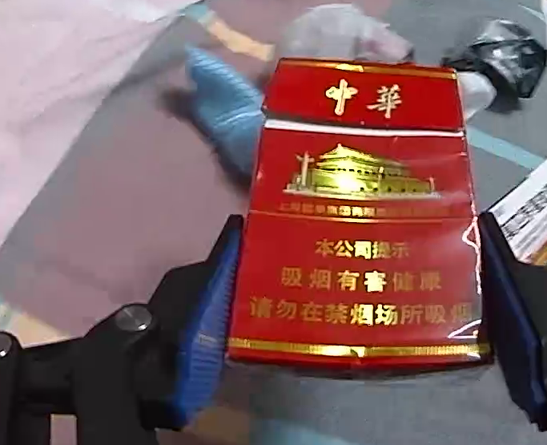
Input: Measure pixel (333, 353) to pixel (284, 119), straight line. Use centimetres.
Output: Somewhere around 6.2 cm.
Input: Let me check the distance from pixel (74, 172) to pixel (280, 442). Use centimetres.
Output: Approximately 14.7 cm.
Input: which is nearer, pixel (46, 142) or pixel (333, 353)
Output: Pixel (333, 353) sits closer.
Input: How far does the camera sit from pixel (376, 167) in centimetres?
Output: Around 11.6 cm.
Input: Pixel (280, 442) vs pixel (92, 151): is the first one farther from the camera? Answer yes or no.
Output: No
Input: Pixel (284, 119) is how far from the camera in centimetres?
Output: The depth is 12.7 cm.
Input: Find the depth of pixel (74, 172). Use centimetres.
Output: It's 22.1 cm away.
